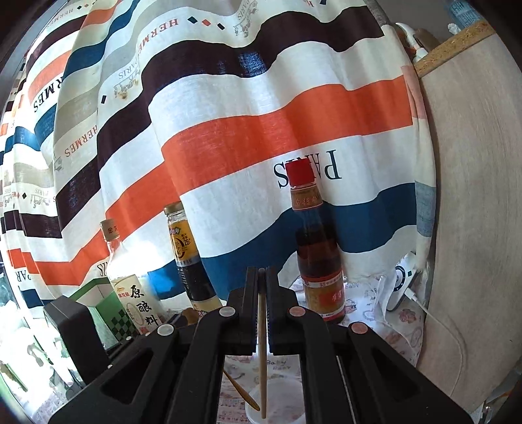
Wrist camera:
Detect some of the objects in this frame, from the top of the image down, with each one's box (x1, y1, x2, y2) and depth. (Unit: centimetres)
red-capped glass bottle: [285, 158, 345, 323]; 26.1 cm
clear glass bottle: [164, 201, 223, 317]; 27.2 cm
clear glass bottle: [100, 219, 166, 334]; 26.2 cm
green box: [96, 292, 139, 342]; 26.1 cm

